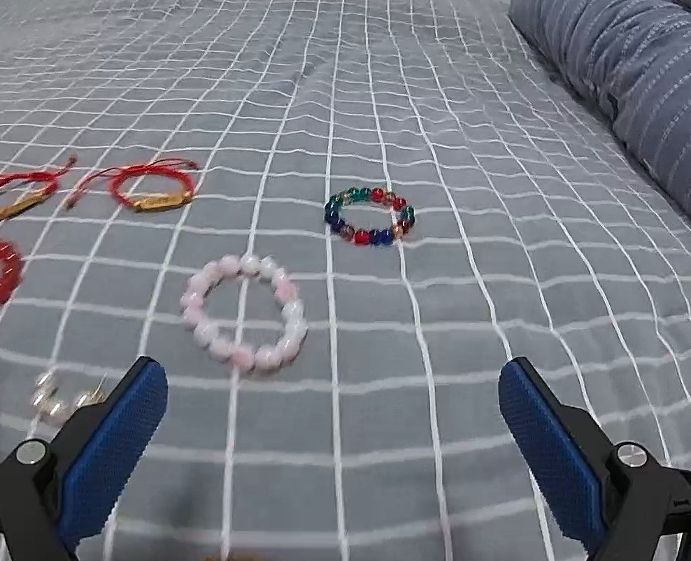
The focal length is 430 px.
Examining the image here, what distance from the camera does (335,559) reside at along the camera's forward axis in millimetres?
153

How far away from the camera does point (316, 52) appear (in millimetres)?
593

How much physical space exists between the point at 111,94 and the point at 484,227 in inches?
17.03

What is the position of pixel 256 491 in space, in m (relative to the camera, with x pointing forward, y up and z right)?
(0.167, -0.092, -0.038)

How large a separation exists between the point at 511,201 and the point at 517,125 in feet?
0.692

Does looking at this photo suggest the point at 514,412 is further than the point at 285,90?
No

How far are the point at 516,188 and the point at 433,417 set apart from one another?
251mm

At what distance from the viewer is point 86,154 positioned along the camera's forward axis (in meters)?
0.323

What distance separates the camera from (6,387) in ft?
0.555

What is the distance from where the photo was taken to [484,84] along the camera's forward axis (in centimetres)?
59.0

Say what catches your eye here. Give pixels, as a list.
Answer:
- pink bead bracelet (246, 313)
- multicolour bracelet (370, 216)

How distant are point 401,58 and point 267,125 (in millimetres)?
346

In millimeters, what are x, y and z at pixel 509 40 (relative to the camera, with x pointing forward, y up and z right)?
(771, 505, 356)

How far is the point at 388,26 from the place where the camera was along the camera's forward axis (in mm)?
737

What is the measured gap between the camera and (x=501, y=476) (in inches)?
7.36

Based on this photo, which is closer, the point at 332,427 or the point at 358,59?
the point at 332,427

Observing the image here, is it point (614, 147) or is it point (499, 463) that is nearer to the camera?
point (499, 463)

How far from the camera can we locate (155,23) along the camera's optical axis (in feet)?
2.087
